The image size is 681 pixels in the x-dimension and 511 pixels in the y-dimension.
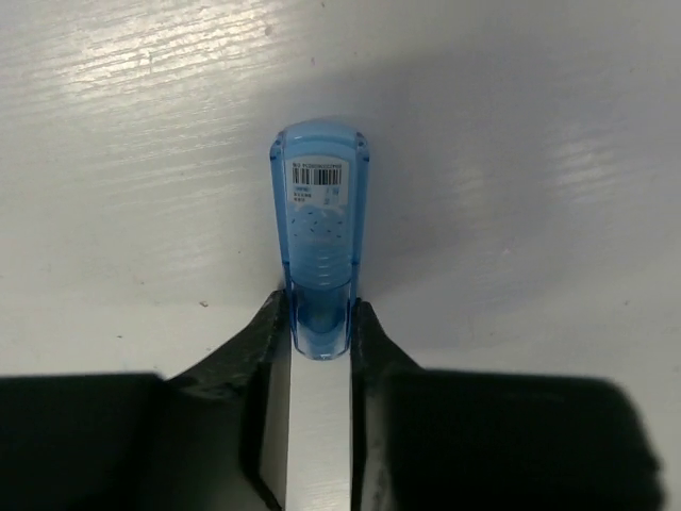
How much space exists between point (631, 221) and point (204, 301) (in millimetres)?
149

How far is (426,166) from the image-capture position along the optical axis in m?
0.126

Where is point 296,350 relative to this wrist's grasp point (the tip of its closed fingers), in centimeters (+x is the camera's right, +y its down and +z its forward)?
(-1.1, 1.9, 1.6)

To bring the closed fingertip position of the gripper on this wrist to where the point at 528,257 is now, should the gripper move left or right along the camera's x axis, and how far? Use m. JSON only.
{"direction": "right", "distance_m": 0.071}

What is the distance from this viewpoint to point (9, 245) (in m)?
0.136

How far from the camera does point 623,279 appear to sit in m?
0.151

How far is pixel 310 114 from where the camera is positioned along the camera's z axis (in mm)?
116

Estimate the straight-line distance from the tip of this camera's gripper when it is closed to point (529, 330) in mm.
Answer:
82

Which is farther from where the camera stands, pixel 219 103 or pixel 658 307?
pixel 658 307

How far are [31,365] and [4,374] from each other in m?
0.014

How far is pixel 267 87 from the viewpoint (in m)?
0.112

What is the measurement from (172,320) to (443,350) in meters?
0.105

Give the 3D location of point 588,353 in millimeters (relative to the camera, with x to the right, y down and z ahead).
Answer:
(103, 39, 171)

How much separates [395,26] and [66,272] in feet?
0.429

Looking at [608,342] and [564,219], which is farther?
[608,342]

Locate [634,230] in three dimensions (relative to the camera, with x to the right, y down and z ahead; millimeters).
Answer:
(100, -10, 140)

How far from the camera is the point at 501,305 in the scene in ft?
0.511

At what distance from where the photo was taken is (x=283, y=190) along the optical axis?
0.117 metres

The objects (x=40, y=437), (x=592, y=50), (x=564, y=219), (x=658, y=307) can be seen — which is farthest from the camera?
(x=658, y=307)

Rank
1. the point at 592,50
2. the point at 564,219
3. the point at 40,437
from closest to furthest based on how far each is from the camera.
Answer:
the point at 40,437 < the point at 592,50 < the point at 564,219

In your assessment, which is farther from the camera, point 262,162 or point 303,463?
point 303,463

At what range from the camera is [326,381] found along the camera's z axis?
0.175 meters

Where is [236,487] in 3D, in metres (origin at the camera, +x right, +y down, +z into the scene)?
(-0.019, 0.041, 0.074)

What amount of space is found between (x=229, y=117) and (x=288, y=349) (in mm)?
72

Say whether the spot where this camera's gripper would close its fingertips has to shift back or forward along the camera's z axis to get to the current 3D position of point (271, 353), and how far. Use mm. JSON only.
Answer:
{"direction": "back", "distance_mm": 49}

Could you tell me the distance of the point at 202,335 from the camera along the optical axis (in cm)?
16.0
